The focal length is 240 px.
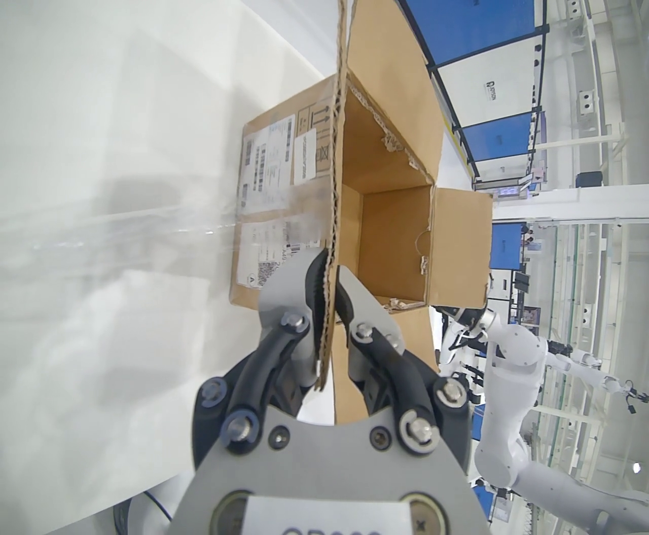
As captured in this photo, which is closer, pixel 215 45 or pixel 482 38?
pixel 215 45

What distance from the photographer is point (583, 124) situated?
416.2 centimetres

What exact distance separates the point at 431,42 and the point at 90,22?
2.947m

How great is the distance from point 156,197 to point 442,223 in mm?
458

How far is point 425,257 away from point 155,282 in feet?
1.401

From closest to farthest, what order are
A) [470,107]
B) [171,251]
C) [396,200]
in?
[171,251], [396,200], [470,107]

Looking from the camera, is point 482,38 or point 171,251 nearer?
point 171,251

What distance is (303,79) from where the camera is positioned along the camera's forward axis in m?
0.387

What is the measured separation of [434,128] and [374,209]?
187mm

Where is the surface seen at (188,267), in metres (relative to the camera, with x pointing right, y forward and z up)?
(-0.163, 0.272, 0.000)

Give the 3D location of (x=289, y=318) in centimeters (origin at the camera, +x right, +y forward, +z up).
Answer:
(-1.5, 8.9, -1.9)

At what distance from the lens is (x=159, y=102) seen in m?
0.236

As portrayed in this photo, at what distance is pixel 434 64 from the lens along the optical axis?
2.384 meters

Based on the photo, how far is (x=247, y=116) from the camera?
31.5 centimetres

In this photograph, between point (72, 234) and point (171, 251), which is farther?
point (171, 251)

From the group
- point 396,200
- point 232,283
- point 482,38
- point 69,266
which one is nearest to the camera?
point 69,266

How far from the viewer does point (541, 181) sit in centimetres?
478.1

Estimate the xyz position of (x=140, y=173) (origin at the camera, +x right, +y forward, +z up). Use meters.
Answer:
(-0.188, 0.229, 0.092)

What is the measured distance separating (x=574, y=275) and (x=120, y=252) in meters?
7.624

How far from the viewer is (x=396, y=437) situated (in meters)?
0.059

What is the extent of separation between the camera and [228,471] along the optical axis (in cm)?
5.2

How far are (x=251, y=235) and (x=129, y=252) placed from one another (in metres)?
0.120

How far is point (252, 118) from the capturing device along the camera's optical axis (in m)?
0.321
